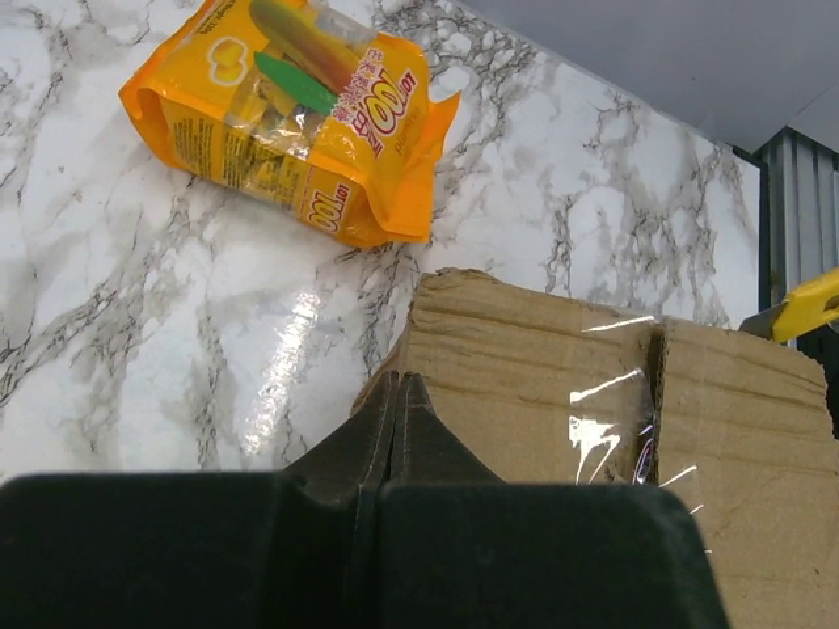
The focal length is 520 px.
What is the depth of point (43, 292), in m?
0.289
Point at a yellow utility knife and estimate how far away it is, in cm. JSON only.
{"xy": [810, 307], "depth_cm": 18.1}
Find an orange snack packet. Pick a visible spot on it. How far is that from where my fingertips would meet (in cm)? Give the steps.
Where the fingertips would meet: pixel (401, 385), depth ≈ 14.9 cm
Orange snack packet: pixel (295, 105), depth ≈ 29.1 cm
Forward = object depth - fingertip depth = 29.1 - 14.9 = 14.2 cm
Right of the fingertips ≈ -6.6 cm
Down from the fingertips ≈ -14.1 cm
Straight-line distance = √(forward² + right² + down²) = √(14.2² + (-6.6)² + (-14.1)²) = 21.1 cm
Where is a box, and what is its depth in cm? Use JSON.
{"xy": [557, 387], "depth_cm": 16.1}
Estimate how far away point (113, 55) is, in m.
0.352
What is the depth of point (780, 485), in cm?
17.3
